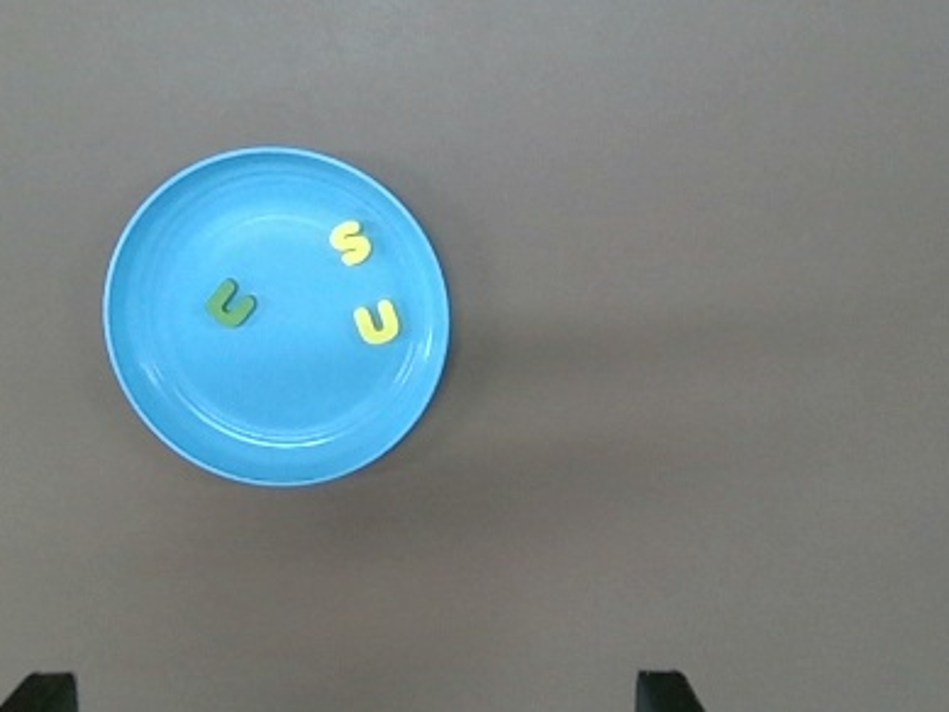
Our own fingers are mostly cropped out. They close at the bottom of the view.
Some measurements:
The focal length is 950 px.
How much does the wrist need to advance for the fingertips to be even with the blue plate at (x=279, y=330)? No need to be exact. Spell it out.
Three hundred ninety-nine millimetres
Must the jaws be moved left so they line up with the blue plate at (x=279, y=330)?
Yes
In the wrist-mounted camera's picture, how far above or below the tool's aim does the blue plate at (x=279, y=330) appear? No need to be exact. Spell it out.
Thirty millimetres up
